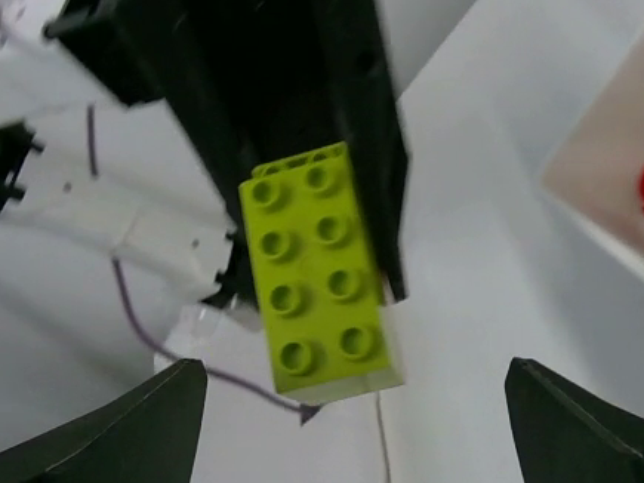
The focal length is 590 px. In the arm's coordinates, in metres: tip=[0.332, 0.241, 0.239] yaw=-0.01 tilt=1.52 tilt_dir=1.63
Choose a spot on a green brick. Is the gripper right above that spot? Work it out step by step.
Green brick: pixel (317, 280)
Where the gripper would land: (355, 373)
Gap right in the image ≈ -0.003 m
Gap up in the image ≈ 0.026 m
Image right, in the arm's axes = (cos(yaw), sin(yaw)) = (cos(-0.01), sin(-0.01)) = (1.000, -0.010)
Image up, in the arm's axes = (-sin(yaw), cos(yaw)) = (0.010, 1.000)
Move = gap right × image right + gap up × image up = -0.003 × (1.000, -0.010) + 0.026 × (0.010, 1.000) = (-0.003, 0.026) m
New position = tip + move = (0.332, 0.241) + (-0.003, 0.026) = (0.329, 0.267) m
Length of the move = √((-0.003)² + 0.026²) = 0.026 m
Lined up (within 0.02 m)? 0.026 ≥ 0.02, so no
